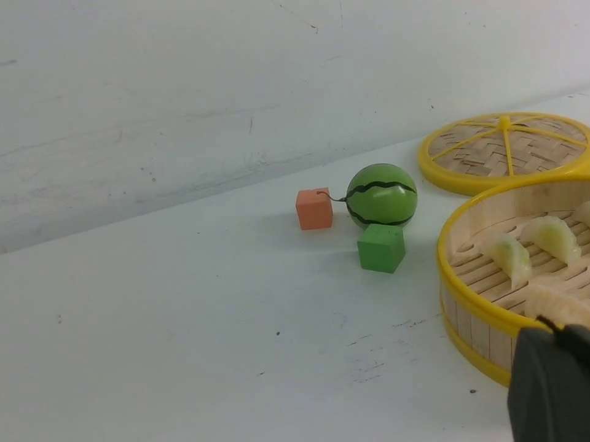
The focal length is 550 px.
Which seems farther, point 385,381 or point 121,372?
point 121,372

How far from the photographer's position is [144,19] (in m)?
0.654

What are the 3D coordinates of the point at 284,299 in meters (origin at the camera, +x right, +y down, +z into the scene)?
(-0.010, 0.075, 0.530)

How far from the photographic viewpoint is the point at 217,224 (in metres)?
0.691

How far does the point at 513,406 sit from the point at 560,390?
0.026m

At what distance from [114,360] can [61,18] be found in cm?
38.1

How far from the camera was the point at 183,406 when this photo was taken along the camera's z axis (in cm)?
44.0

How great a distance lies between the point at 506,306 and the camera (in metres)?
0.409

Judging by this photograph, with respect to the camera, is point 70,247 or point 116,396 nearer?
point 116,396

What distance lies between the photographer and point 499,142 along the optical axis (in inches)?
25.79

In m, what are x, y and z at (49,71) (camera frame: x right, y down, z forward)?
(-0.278, -0.170, 0.659)

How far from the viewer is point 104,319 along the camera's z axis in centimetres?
56.5

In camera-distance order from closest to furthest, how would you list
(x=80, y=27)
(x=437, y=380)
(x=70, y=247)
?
(x=437, y=380), (x=80, y=27), (x=70, y=247)

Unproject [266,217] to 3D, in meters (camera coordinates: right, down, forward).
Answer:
(-0.035, -0.005, 0.682)

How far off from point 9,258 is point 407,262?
499 mm

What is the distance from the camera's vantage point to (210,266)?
61.0 cm

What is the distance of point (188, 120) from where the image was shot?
0.724 meters

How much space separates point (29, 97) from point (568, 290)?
605mm

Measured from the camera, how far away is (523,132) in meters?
0.661

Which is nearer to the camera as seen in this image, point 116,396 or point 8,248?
point 116,396

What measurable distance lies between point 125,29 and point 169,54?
53 mm

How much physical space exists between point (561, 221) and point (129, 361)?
39.1 centimetres

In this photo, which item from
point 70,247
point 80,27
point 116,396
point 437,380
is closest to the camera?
point 437,380
